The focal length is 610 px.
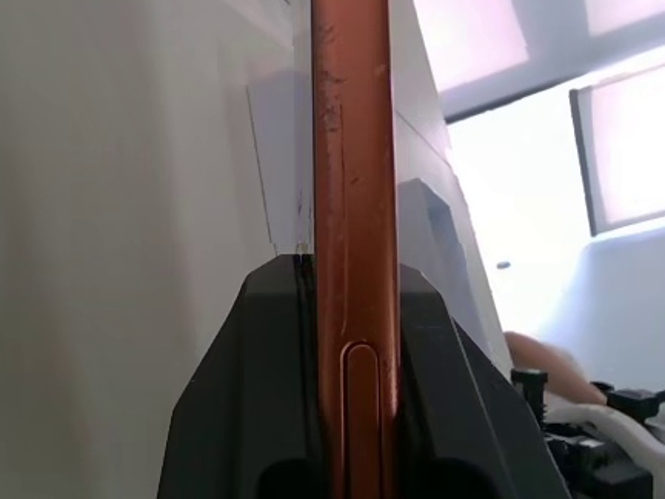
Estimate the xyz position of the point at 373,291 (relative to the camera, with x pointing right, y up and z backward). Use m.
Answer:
(0.004, -0.004, -0.064)

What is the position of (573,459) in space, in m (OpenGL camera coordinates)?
(0.098, -0.086, -0.261)

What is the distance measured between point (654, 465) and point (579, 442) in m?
0.03

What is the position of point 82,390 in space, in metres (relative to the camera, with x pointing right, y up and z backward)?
(-0.053, -0.030, -0.126)

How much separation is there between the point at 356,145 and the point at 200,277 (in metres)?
0.13

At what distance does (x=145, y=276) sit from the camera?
15.9 cm

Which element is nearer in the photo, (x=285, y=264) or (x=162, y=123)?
(x=285, y=264)

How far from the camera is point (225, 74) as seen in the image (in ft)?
0.79

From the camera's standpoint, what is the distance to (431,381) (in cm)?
6.6

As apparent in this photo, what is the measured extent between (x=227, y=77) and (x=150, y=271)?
11.1cm

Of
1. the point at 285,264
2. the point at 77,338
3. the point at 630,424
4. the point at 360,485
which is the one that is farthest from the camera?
the point at 630,424

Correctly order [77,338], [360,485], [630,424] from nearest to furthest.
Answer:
[360,485]
[77,338]
[630,424]

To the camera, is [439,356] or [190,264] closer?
[439,356]

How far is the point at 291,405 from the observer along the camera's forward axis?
0.06 meters

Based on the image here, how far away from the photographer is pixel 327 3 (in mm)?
70

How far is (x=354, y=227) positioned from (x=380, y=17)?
1.00 inches

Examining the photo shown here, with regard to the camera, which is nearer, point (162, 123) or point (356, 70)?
point (356, 70)

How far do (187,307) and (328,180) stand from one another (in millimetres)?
117

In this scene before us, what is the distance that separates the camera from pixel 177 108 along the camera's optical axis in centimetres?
19.9

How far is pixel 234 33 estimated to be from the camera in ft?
0.86

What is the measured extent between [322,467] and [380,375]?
0.01 metres

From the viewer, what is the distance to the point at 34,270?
122 millimetres

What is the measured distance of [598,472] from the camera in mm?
255
